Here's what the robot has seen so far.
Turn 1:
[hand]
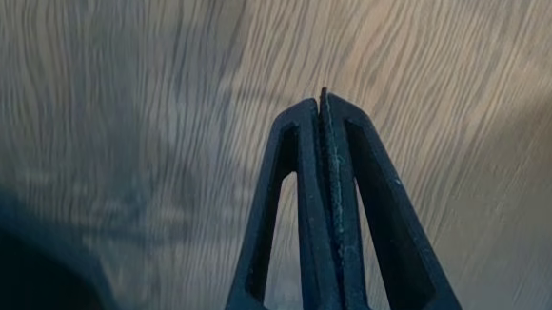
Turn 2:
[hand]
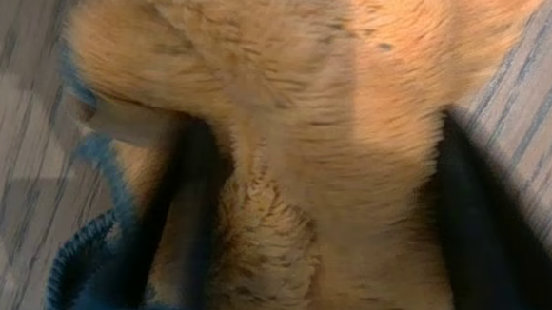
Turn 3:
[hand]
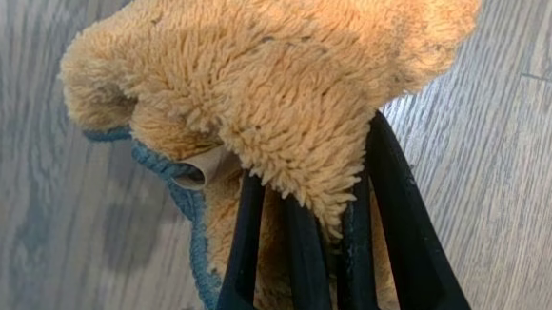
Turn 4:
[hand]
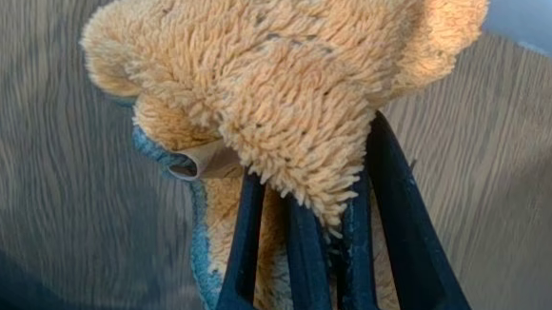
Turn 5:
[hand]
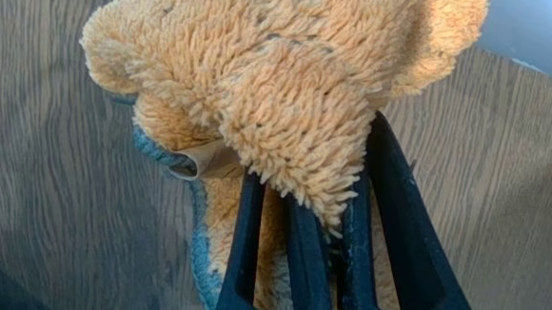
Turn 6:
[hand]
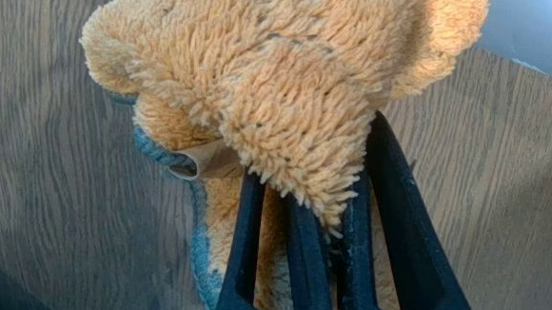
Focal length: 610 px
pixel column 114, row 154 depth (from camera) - 0.445 m
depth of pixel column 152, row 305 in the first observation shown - 0.557 m
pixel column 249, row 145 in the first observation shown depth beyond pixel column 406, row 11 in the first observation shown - 0.062 m
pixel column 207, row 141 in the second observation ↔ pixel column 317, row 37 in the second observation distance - 0.028 m
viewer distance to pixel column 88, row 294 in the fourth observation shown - 0.507 m
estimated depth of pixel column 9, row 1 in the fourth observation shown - 0.396 m
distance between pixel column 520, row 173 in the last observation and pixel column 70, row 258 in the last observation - 0.352 m
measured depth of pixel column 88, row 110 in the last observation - 0.430 m
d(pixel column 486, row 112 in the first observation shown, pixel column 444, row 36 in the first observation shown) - 0.071 m
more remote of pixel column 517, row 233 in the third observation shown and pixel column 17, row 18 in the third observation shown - pixel column 517, row 233 in the third observation shown
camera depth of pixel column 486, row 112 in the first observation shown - 0.437 m
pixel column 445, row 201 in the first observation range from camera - 0.485 m
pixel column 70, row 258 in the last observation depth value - 0.483 m
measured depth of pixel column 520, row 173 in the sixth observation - 0.450 m
